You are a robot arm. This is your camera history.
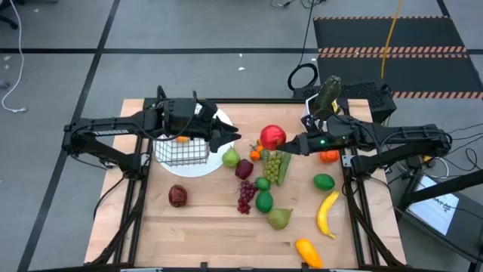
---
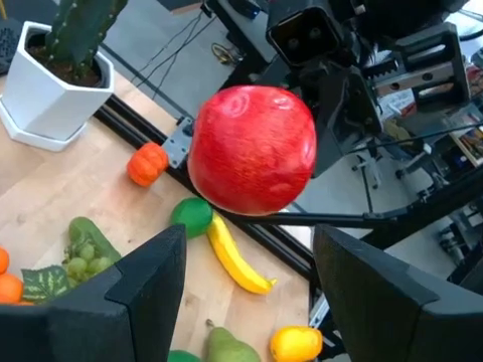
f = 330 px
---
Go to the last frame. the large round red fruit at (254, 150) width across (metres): 0.069
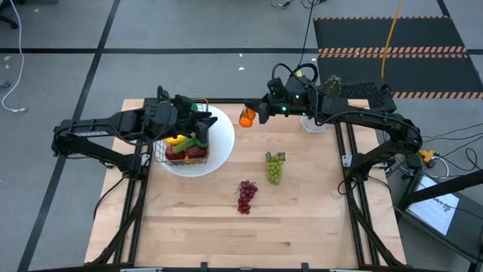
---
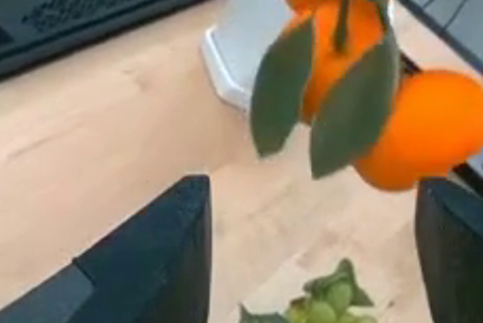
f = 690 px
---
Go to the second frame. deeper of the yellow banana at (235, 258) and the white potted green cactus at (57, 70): yellow banana
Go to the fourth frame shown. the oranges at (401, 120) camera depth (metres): 0.196
